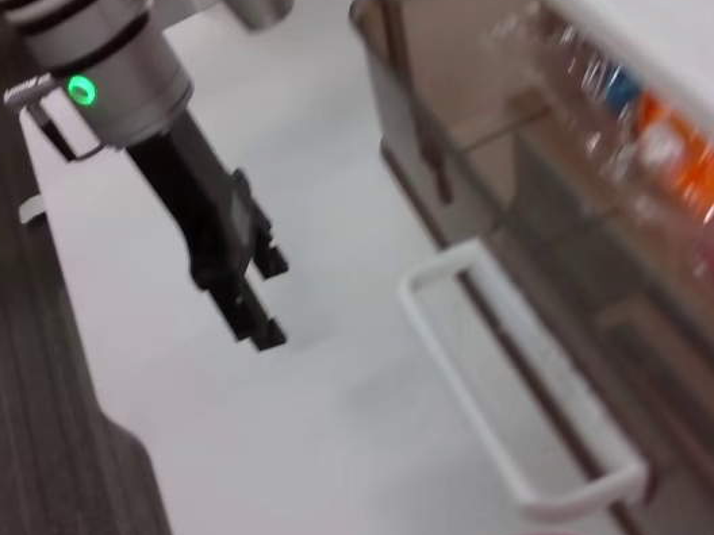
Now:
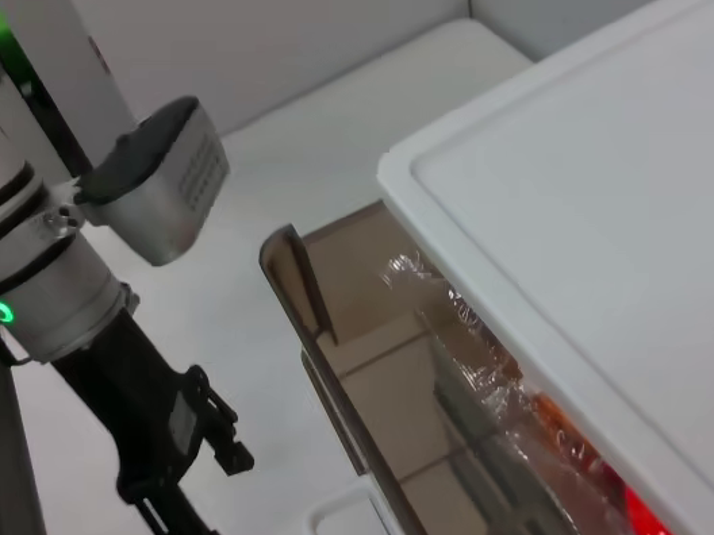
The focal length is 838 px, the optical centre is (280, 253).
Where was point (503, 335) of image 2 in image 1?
[646, 70]
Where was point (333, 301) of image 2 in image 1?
[422, 79]
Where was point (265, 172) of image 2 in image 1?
[311, 13]
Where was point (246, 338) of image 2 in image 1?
[293, 178]
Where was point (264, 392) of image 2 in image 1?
[313, 231]
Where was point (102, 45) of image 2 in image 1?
out of view
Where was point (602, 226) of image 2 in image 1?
out of view
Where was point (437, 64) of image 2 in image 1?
out of view
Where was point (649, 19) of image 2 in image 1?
out of view
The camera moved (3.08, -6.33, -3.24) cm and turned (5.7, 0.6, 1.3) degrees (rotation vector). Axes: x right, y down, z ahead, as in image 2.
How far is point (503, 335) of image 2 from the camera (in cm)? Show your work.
In image 1: (646, 70)
Lens distortion: small
Without the rotation = (646, 70) rotated by (-5.7, -0.6, -1.3) degrees = (626, 148)
Shift in y = 148 - 335 = -187 px
Pixels from centre = 148 - 253 = -105 px
Depth = (focal length * move down - pixels from centre * move ahead) / shift = (838 * (-6.33) - (-105) * (-3.24)) / (-187) = (-5304.54 - 340.2) / (-187) = -5644.74 / (-187) = 30.2 cm
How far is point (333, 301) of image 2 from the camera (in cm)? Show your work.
In image 1: (422, 79)
Lens distortion: small
Without the rotation = (422, 79) rotated by (-5.7, -0.6, -1.3) degrees = (408, 162)
Shift in y = 162 - 301 = -139 px
Pixels from centre = 162 - 253 = -91 px
Depth = (focal length * move down - pixels from centre * move ahead) / shift = (838 * (-6.33) - (-91) * (-3.24)) / (-139) = (-5304.54 - 294.84) / (-139) = -5599.38 / (-139) = 40.3 cm
